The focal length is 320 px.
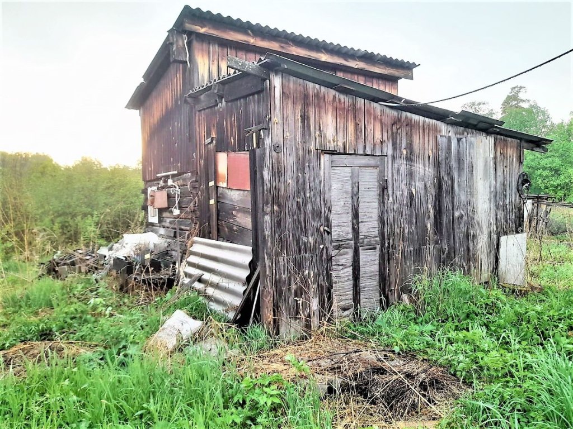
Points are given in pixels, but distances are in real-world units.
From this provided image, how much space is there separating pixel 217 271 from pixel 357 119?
10.3ft

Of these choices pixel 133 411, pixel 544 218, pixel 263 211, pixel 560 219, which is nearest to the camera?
pixel 133 411

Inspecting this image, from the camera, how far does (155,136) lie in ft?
31.6

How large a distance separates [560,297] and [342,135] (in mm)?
4312

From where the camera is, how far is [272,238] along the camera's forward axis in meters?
4.06

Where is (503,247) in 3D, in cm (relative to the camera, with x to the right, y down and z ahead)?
(468, 71, 700)

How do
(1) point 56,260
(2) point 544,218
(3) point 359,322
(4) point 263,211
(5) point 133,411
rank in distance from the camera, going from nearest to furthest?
1. (5) point 133,411
2. (4) point 263,211
3. (3) point 359,322
4. (1) point 56,260
5. (2) point 544,218

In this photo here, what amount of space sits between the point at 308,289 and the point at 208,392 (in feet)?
6.52

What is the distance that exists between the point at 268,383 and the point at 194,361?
74 centimetres

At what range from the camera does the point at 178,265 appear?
629cm

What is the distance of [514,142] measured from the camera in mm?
7270

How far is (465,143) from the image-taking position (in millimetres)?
6234

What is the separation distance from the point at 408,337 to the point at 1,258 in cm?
849

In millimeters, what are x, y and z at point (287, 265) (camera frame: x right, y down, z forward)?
(11, 656, 4156)

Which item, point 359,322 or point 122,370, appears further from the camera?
point 359,322

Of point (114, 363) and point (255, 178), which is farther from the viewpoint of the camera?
point (255, 178)

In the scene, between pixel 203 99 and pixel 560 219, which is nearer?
pixel 203 99

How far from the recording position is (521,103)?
101 feet

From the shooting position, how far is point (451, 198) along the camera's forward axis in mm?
6062

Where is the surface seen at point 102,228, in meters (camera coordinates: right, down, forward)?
(-6.25, 0.47, 11.02)

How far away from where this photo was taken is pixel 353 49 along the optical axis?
8.11 meters

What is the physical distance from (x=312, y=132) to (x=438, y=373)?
3.15 metres

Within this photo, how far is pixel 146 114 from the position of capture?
1070 centimetres
